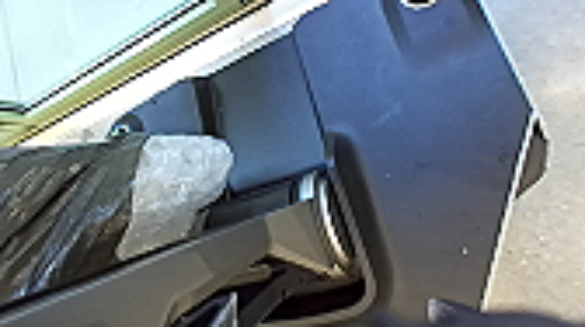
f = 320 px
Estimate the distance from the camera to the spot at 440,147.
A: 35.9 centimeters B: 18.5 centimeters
A
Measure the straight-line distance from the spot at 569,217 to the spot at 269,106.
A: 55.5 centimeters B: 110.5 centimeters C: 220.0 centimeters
A
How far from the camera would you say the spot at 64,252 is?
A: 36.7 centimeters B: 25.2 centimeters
B
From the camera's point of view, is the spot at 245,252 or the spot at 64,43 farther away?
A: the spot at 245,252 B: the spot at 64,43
B
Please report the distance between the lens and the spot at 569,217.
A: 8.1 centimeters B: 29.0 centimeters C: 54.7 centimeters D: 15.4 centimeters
C
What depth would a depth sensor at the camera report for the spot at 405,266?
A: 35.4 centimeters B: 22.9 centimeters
A
